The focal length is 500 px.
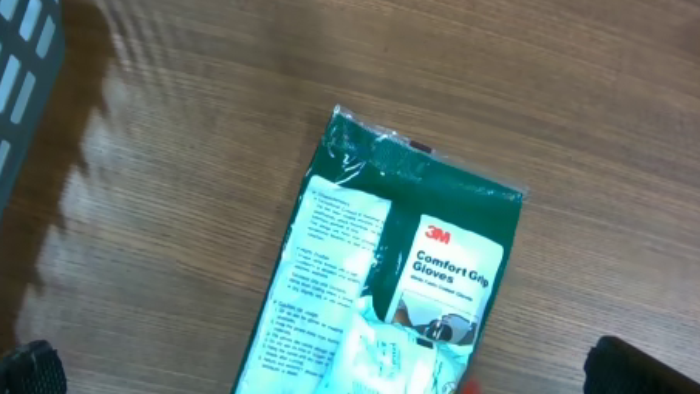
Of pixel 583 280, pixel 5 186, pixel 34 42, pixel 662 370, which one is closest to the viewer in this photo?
pixel 662 370

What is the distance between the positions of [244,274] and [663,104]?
0.315 meters

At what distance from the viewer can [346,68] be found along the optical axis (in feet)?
1.067

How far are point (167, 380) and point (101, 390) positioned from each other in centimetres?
3.7

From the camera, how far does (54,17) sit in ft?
0.822

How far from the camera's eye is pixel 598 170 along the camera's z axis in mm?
350

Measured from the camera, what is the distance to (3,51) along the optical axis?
0.208m

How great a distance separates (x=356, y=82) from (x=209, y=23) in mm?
100

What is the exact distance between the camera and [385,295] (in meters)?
0.298

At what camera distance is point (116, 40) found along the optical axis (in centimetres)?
30.1

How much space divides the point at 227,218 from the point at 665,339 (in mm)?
300

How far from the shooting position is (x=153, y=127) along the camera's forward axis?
29.9cm

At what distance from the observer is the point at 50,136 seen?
28.8 centimetres

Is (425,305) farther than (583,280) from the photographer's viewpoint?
No

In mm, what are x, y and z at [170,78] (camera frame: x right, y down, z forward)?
(-111, -74, 304)

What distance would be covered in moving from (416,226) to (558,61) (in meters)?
0.162

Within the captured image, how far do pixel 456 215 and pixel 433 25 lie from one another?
130mm

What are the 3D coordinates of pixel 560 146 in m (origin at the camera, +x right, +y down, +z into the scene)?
(0.142, -0.035, 0.347)

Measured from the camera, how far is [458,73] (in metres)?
0.339

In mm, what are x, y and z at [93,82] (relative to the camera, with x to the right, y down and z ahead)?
(-156, -70, 295)

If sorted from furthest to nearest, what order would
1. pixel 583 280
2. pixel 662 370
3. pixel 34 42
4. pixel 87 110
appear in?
1. pixel 583 280
2. pixel 87 110
3. pixel 34 42
4. pixel 662 370

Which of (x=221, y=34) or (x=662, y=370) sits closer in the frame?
(x=662, y=370)

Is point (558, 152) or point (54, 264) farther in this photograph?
point (558, 152)
